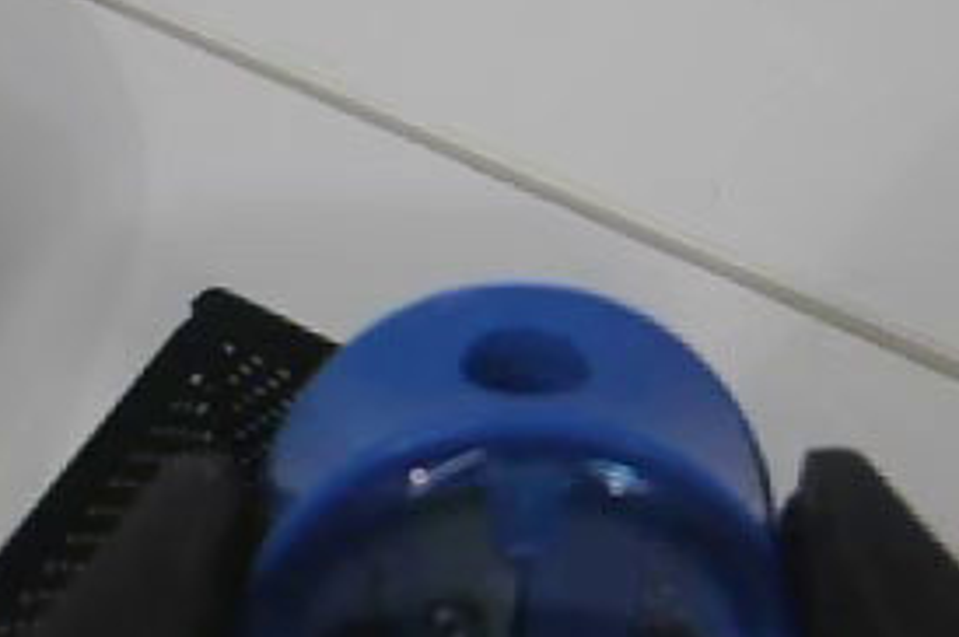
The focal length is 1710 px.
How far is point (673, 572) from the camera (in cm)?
9.9
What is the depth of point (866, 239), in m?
0.308
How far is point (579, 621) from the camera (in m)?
0.099
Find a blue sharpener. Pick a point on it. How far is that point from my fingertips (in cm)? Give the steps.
Where the fingertips would meet: pixel (504, 499), depth ≈ 12.1 cm
Blue sharpener: pixel (516, 579), depth ≈ 9.9 cm
Ahead = object depth − fingertip depth = 9.9 − 12.1 = -2.2 cm
Right of the fingertips ≈ 0.1 cm
Down from the fingertips ≈ 0.0 cm
Straight-line distance = √(ahead² + right² + down²) = √((-2.2)² + 0.1² + 0.0²) = 2.2 cm
